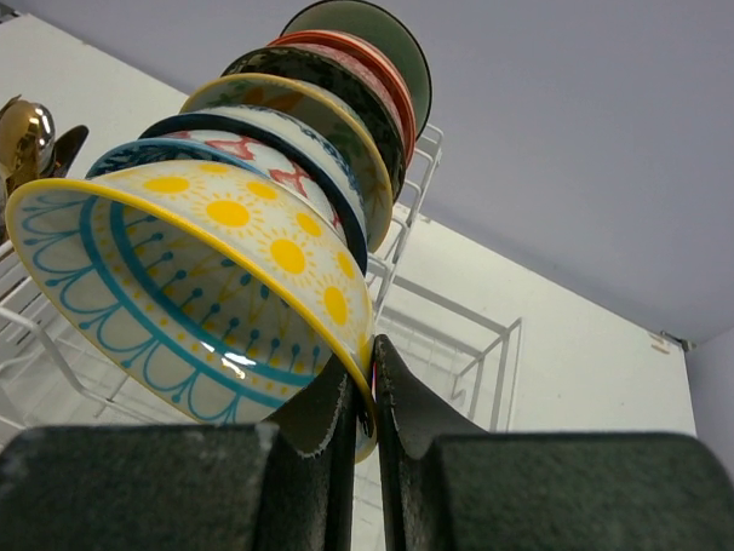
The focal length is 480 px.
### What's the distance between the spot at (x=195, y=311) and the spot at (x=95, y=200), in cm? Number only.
6.0

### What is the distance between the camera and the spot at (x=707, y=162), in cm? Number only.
55.4

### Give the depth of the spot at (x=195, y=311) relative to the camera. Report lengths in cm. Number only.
18.3

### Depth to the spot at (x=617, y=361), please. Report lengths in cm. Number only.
66.0

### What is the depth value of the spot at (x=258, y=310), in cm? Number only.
18.6

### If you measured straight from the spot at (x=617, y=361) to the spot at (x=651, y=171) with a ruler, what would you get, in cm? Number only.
26.2

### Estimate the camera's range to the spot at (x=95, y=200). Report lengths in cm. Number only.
13.6

